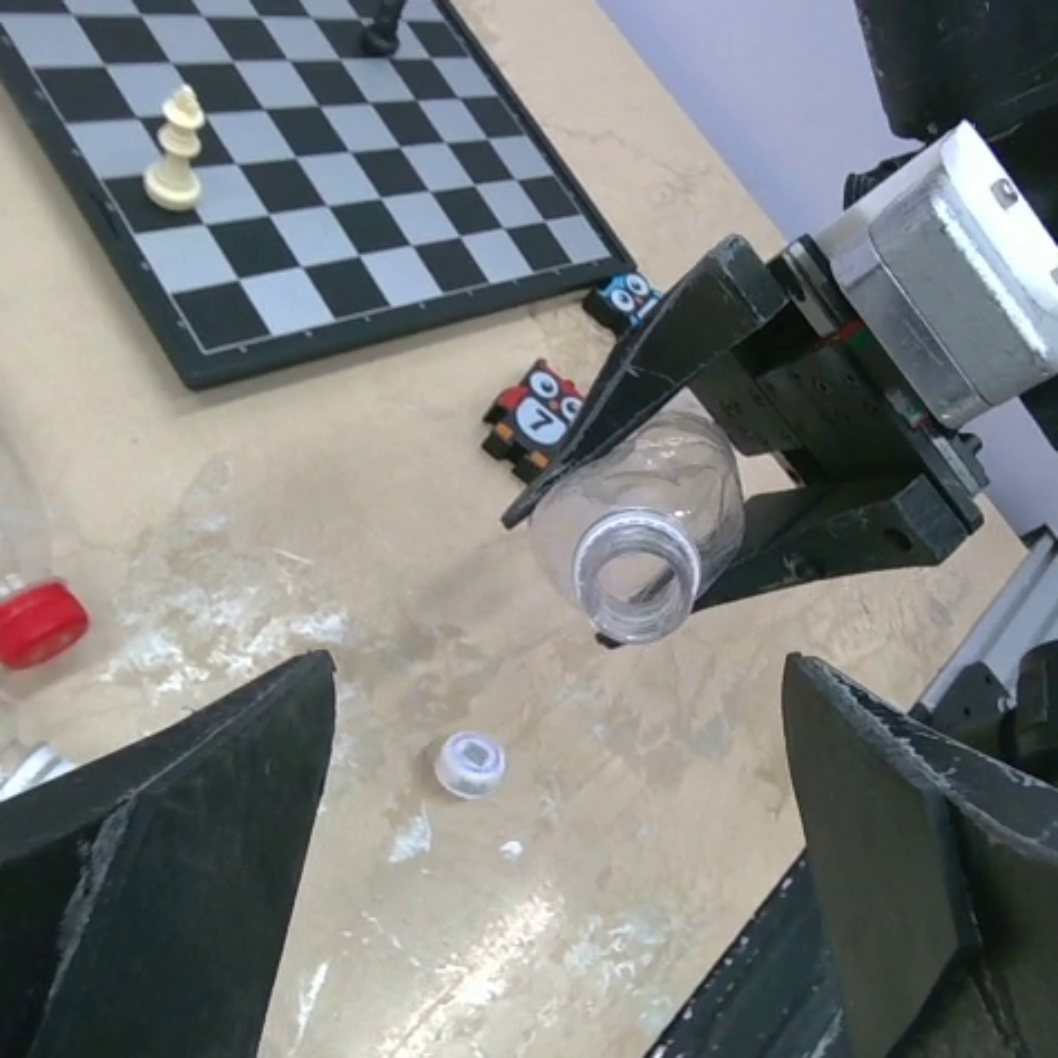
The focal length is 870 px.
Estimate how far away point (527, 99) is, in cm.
65.8
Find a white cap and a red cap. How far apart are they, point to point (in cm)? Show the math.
White cap: pixel (472, 757), depth ≈ 40.0 cm
Red cap: pixel (41, 621), depth ≈ 30.6 cm
Gap across the image ≈ 15.7 cm
Depth gap = 40.0 − 30.6 = 9.4 cm
Total distance = √(gap across the image² + depth gap²) = √(15.7² + 9.4²) = 18.3 cm
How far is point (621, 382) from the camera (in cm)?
24.3
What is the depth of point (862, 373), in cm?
21.7
